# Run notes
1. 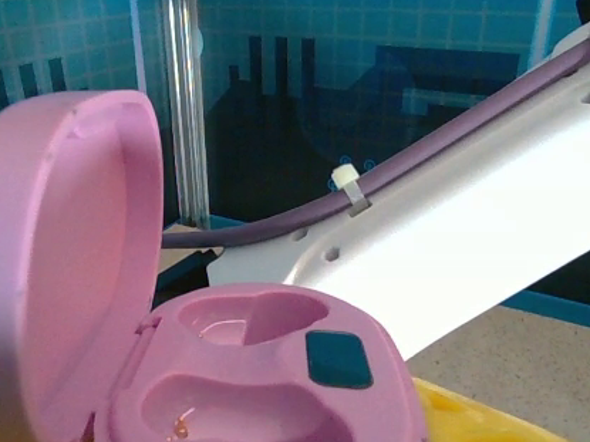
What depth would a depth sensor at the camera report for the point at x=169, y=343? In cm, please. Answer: It's roughly 7.7 cm from the lens.
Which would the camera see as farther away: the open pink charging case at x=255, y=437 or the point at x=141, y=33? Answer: The point at x=141, y=33 is the farther one.
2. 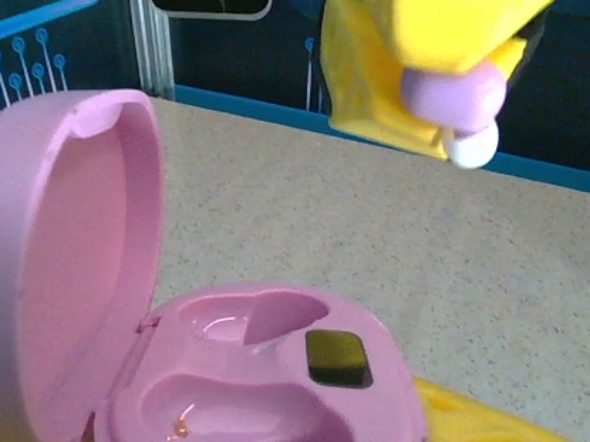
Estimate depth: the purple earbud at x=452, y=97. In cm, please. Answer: The camera is 11.2 cm from the purple earbud at x=452, y=97.
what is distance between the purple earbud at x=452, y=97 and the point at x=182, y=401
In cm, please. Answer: Roughly 7.8 cm.
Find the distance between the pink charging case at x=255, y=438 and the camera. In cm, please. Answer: The pink charging case at x=255, y=438 sits about 6.5 cm away.
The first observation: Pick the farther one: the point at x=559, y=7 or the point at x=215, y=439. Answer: The point at x=559, y=7 is deeper.
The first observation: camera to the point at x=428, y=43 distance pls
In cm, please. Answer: Roughly 69.2 cm from the viewpoint.
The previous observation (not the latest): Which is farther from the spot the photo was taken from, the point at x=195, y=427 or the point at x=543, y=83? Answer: The point at x=543, y=83 is further away.
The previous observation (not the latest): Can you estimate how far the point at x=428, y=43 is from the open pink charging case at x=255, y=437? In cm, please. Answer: They're about 69.3 cm apart.
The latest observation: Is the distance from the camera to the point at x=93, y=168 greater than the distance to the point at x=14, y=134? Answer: yes
